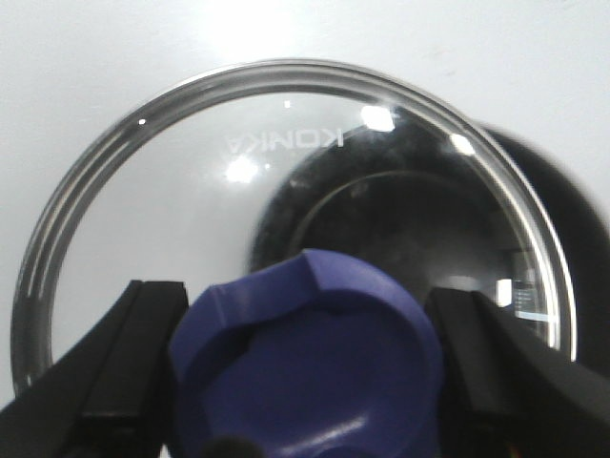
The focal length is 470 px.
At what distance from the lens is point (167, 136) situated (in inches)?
11.47

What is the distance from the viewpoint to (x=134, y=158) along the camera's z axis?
0.291 meters

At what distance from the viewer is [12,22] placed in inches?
12.88

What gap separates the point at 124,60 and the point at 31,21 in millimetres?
73

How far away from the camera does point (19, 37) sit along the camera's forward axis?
32.6 centimetres

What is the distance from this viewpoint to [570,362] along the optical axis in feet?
0.250

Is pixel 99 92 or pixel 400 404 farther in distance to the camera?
pixel 99 92

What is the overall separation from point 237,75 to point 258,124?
0.040m

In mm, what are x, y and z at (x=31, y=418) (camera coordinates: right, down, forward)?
(-38, 30, 66)

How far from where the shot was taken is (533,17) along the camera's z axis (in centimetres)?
30.4

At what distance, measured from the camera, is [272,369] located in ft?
0.288

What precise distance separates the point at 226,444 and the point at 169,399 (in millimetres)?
20

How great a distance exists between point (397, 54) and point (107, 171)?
0.635 ft

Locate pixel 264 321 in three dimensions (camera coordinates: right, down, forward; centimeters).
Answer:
(-0.8, 2.1, 8.5)

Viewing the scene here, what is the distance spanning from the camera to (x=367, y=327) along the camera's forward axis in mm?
88

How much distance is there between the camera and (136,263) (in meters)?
0.291

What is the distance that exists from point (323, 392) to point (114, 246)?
23.5 centimetres

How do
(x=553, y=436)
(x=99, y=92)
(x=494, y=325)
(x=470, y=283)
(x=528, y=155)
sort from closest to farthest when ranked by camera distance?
1. (x=553, y=436)
2. (x=494, y=325)
3. (x=470, y=283)
4. (x=528, y=155)
5. (x=99, y=92)

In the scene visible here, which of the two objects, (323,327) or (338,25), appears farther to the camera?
(338,25)

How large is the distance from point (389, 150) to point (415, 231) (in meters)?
0.047

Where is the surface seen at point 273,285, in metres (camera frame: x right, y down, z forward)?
(-0.006, 0.014, 0.087)

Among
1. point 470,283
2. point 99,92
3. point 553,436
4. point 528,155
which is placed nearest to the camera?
point 553,436

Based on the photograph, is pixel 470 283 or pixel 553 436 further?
pixel 470 283
